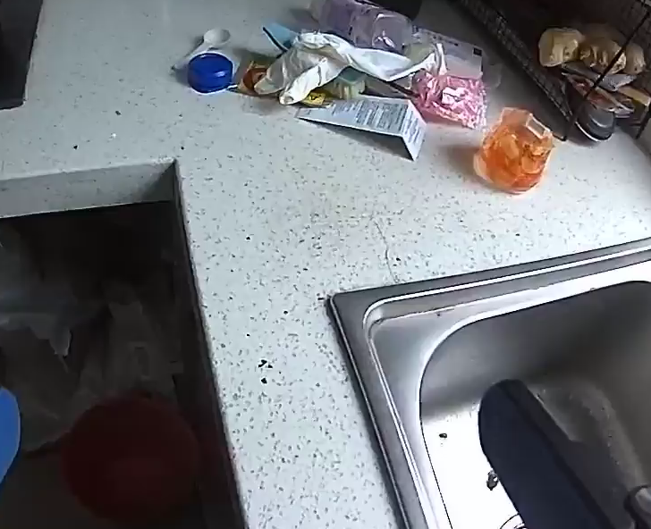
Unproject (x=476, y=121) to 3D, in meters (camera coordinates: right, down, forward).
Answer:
(0.156, -0.141, 0.526)

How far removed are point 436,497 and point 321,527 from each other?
0.071 meters

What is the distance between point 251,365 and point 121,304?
1.775 ft

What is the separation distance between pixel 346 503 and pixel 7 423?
9.02 inches

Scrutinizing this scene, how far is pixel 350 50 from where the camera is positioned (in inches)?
18.46

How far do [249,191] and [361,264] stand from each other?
0.104 m

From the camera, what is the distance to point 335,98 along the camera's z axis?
0.501 metres

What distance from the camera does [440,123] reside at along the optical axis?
1.708ft

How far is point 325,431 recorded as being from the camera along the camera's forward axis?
12.20 inches

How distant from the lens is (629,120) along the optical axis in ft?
1.928

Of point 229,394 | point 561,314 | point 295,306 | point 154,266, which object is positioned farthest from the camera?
point 154,266

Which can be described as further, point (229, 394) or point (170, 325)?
point (170, 325)

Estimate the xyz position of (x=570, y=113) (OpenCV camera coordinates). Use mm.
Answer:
(272, -158, 538)

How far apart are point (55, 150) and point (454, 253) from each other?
1.099 ft

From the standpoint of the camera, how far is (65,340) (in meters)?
0.719

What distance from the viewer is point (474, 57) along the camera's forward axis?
0.575 metres

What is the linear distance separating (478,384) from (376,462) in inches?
8.28

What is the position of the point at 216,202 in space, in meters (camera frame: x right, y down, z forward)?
(-0.081, -0.047, 0.402)

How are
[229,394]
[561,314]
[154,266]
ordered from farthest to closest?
[154,266] > [561,314] > [229,394]

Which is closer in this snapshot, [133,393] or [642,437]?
[642,437]

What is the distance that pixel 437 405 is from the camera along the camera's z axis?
46.7cm

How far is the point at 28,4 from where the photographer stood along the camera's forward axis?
1.748 ft

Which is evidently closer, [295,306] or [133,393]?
[295,306]
